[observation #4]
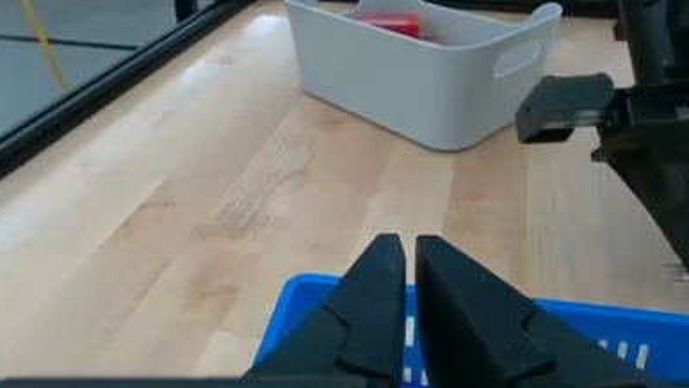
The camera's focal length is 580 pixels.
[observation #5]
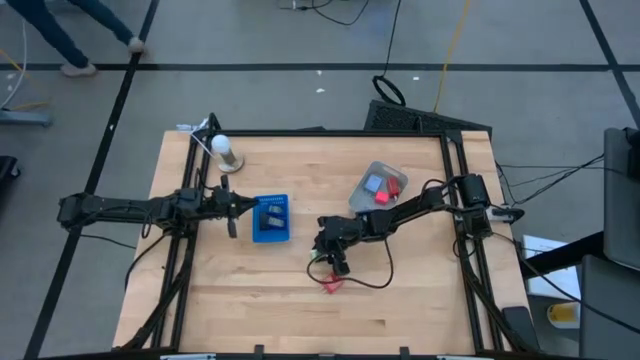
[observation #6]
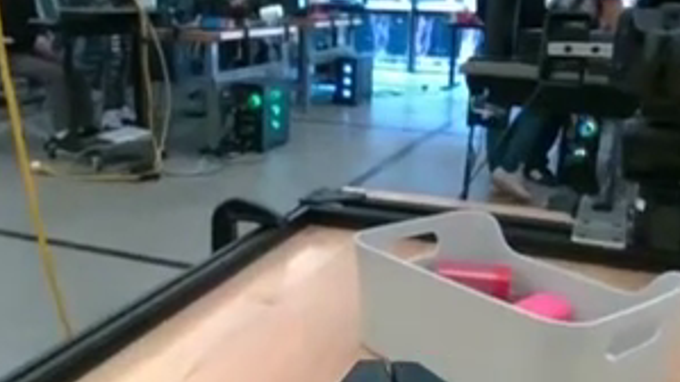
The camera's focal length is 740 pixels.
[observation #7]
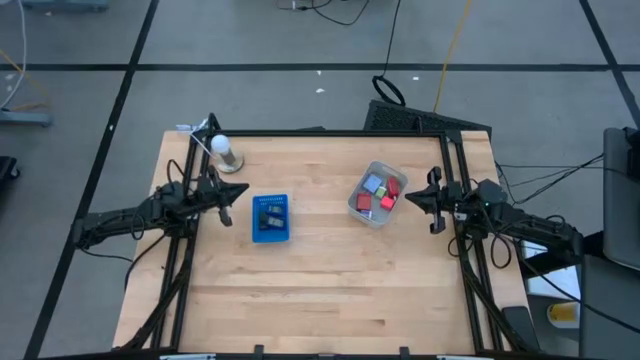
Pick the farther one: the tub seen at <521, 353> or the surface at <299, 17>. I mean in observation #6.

surface at <299, 17>

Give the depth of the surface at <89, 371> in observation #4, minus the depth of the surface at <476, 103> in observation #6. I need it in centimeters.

-101.8

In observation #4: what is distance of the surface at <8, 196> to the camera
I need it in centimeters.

38.5

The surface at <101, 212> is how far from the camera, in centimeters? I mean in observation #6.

378.6

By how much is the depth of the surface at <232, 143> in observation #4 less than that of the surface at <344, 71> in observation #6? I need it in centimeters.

529.0

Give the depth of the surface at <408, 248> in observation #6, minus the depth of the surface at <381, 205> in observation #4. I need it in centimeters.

26.9

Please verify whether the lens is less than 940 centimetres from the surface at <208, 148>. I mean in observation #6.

Yes.

